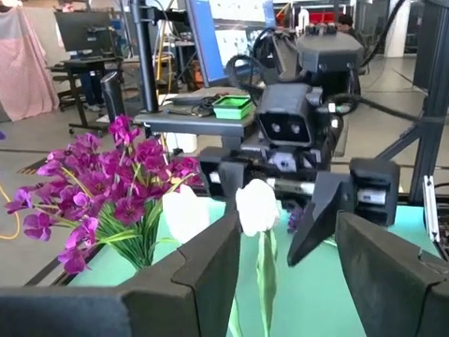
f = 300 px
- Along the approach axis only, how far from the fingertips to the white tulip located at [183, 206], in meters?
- The axial distance from the jaws to the white tulip located at [183, 206] is 0.112 meters.
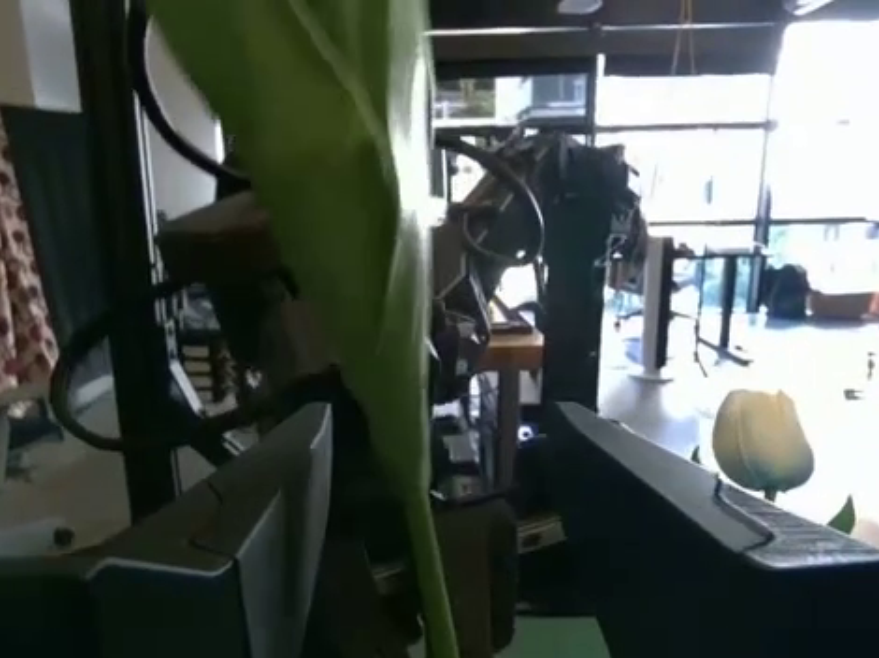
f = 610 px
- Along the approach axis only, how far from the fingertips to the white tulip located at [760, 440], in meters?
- The axial distance from the jaws to the white tulip located at [760, 440] is 0.123 meters.
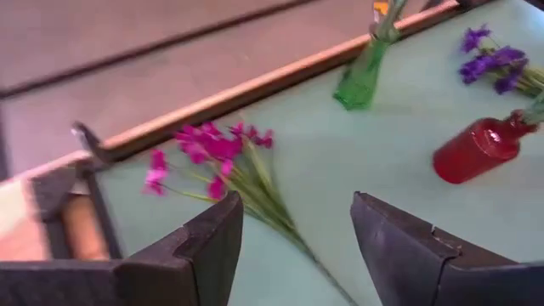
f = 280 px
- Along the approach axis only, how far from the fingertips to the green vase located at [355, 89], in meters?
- The axial distance from the jaws to the green vase located at [355, 89] is 0.322 meters.
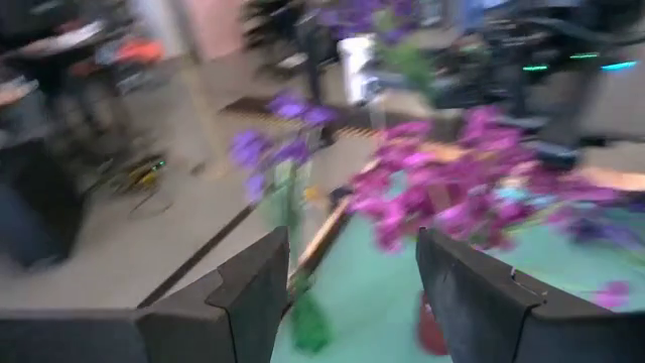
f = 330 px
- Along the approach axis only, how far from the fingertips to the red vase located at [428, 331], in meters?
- The axial distance from the jaws to the red vase located at [428, 331] is 0.248 meters.
